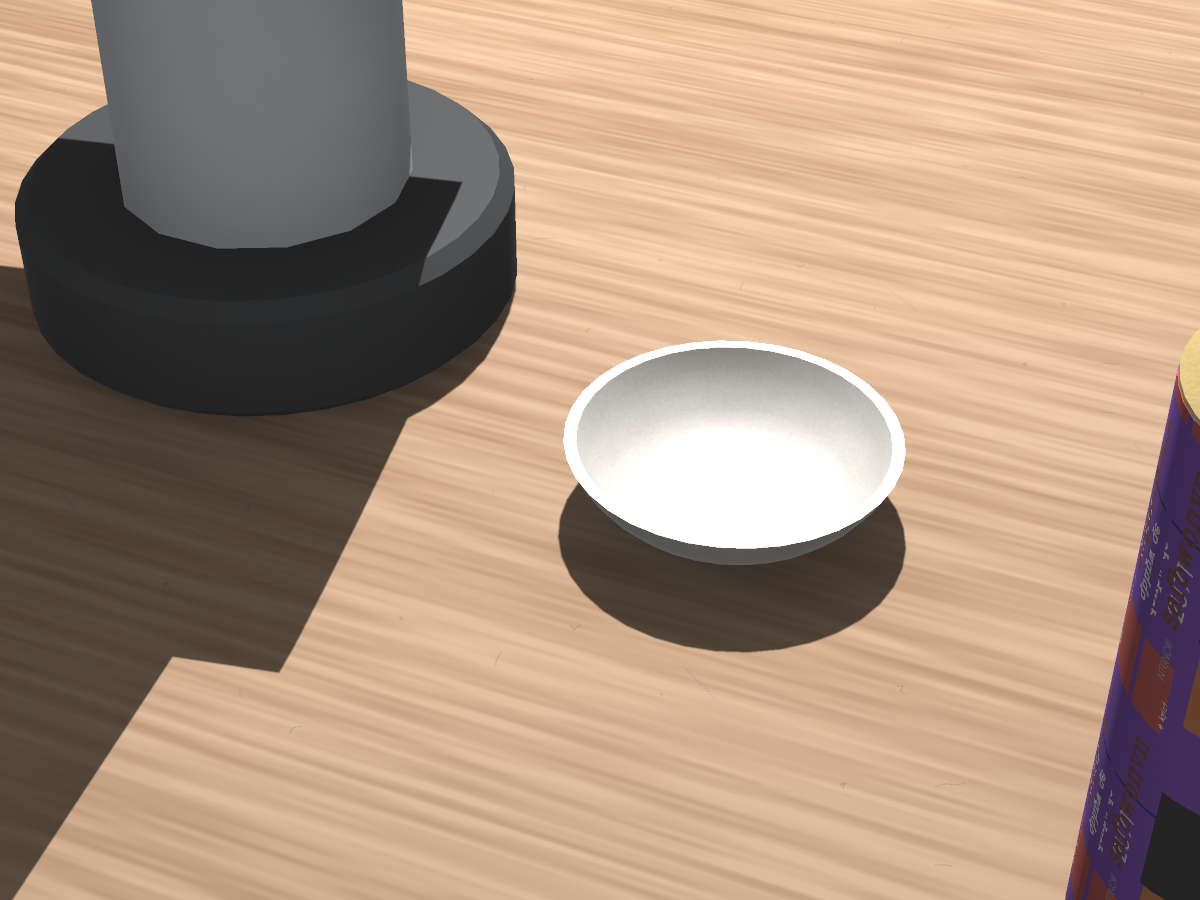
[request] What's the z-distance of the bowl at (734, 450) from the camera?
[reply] 50.5 centimetres.
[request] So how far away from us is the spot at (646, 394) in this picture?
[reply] 50.7 centimetres.
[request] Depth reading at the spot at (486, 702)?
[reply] 44.1 centimetres.
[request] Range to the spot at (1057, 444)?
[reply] 51.3 centimetres.
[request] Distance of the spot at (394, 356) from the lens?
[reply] 52.0 centimetres.
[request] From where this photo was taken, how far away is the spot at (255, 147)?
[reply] 50.2 centimetres.
